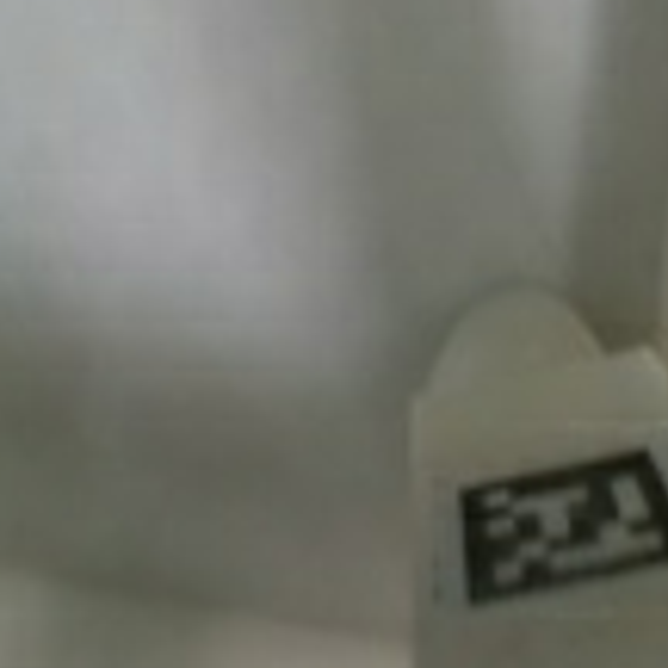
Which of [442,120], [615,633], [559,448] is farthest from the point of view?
[442,120]

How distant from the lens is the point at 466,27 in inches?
5.66

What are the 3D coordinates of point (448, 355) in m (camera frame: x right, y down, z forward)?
(0.017, 0.002, 0.147)

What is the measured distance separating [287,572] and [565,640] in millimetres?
84

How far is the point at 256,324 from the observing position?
0.152 meters

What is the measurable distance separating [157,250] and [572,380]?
64 mm

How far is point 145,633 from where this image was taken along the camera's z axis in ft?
0.504

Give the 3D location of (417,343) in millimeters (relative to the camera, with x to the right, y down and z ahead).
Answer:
(13, 1, 150)

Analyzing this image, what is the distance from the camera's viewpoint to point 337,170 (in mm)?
148

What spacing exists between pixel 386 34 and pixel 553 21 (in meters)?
0.025

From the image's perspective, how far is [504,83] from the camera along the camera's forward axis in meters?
0.144

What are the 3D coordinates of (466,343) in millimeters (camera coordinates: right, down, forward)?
(20, 1, 145)

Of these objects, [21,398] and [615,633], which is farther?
[21,398]

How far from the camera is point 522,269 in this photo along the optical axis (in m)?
0.147

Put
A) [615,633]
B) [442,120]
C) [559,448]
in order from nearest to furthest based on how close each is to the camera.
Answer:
1. [615,633]
2. [559,448]
3. [442,120]

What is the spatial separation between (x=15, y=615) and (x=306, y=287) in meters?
0.051

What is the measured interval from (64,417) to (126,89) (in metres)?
0.030

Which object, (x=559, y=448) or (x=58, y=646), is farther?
(x=58, y=646)

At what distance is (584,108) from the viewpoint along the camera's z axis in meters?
0.144

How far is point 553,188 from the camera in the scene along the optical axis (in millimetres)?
145

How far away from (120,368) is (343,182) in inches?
1.46

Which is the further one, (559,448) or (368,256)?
(368,256)

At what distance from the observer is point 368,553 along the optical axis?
0.504 feet
